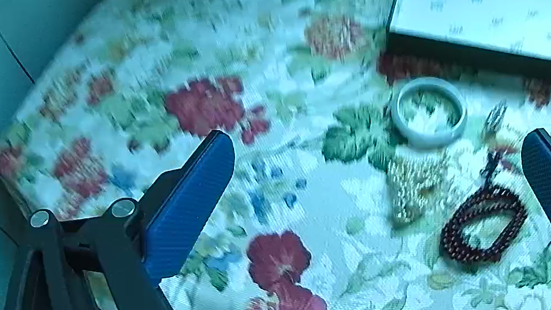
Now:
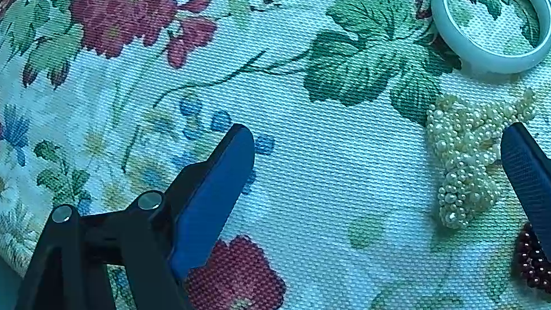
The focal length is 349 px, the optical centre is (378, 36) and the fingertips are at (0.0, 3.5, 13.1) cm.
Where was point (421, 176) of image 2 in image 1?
[384, 198]
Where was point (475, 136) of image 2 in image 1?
[413, 176]
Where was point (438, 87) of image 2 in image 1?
[393, 152]
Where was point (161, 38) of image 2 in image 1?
[236, 127]
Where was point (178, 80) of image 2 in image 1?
[249, 150]
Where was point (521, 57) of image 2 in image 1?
[445, 136]
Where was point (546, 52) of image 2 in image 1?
[461, 132]
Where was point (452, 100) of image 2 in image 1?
[401, 158]
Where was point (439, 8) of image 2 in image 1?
[395, 112]
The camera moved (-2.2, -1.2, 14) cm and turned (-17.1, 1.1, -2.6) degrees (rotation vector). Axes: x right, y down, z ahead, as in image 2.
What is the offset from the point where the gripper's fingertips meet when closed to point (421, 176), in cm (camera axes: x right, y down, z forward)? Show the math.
Match in image 1: (384, 198)
Lens distortion: too large to triangulate
Depth by eye ≈ 13.6 cm
Right of the camera ≈ 1.8 cm
Down from the camera ≈ 5.8 cm
From the fingertips = (right, down, depth) − fingertips = (1.8, 5.8, 13.6) − (0.0, 3.5, 13.1) = (1.8, 2.3, 0.5) cm
Between the fingers? no
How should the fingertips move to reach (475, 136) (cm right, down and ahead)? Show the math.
Match in image 1: (413, 176)
Lens distortion: small
Corrected for the turn = (413, 176) rotated by (17.1, -1.1, 2.6) degrees = (400, 66)
Disparity in x = 400 − 475 = -75 px
Pixels from centre = 400 − 378 = 22 px
Depth = (focal length × move right − pixels from centre × move ahead) ÷ disparity = (349 × (-2.2) − 22 × 14) ÷ (-75) = (-767.8 − 308) ÷ (-75) = -1075.8 ÷ (-75) = 14.3 cm
Right of the camera ≈ 4.2 cm
Down from the camera ≈ 4.4 cm
From the fingertips = (right, down, depth) − fingertips = (4.2, 4.4, 14.3) − (0.0, 3.5, 13.1) = (4.2, 0.9, 1.2) cm
Between the fingers? maybe
